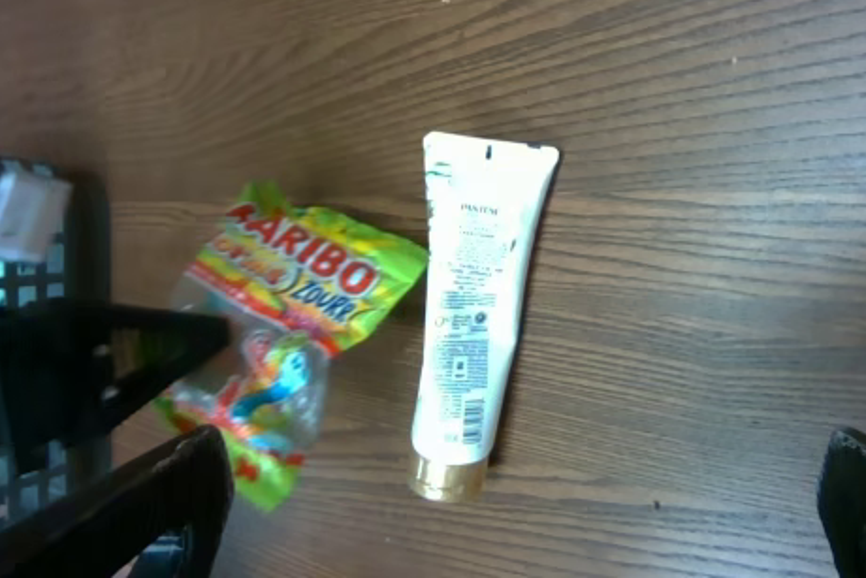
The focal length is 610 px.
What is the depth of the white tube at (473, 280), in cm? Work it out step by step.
Physical span: about 21.0 cm
Endpoints: (445, 499), (492, 140)
Span in the image = sqrt((492 - 445)^2 + (499 - 140)^2) = 362 px
Depth = focal length * physical span / span in the image = 610 * 21.0 / 362 = 35.4 cm
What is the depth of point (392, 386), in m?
0.43
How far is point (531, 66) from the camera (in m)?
0.37
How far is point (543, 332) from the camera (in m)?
0.37
